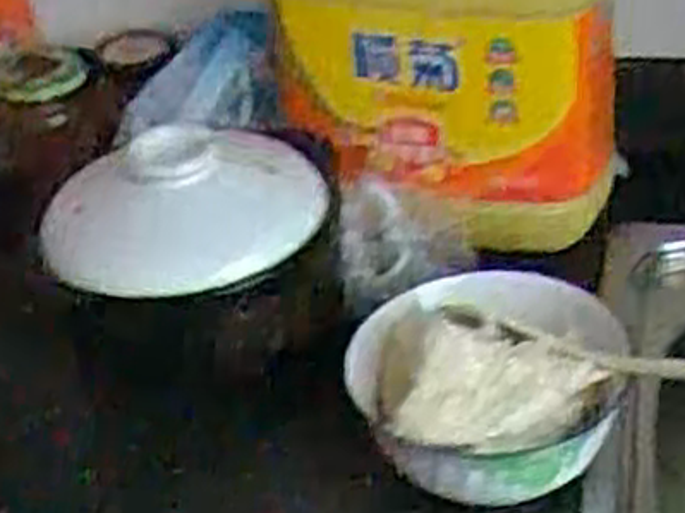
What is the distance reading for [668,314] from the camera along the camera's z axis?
83.0cm

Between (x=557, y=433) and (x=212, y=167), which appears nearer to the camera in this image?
(x=557, y=433)

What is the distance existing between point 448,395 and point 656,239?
256mm

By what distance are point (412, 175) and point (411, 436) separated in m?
0.242

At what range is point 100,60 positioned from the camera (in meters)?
0.917

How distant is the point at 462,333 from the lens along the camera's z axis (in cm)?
66.9

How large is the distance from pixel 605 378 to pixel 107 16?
595 mm

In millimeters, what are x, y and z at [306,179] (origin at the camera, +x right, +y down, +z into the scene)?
(-20, -45, 780)

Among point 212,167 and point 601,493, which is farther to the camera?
point 212,167

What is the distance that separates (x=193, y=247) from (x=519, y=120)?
0.209m

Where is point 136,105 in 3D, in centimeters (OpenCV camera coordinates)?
(-13.6, -10.0, 90.1)

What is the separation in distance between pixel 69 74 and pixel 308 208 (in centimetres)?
24.5

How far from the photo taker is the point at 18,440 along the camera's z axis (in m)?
0.748

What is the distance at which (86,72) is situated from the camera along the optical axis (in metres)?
0.904

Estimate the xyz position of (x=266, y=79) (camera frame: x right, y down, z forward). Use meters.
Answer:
(-0.048, -0.114, 0.870)

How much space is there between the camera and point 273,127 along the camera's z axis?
845 millimetres

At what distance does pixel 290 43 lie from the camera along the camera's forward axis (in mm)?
810

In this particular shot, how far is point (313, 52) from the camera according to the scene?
2.682 ft

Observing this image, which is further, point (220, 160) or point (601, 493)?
point (220, 160)

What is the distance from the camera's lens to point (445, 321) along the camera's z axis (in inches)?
26.74

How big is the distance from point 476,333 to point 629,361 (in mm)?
82
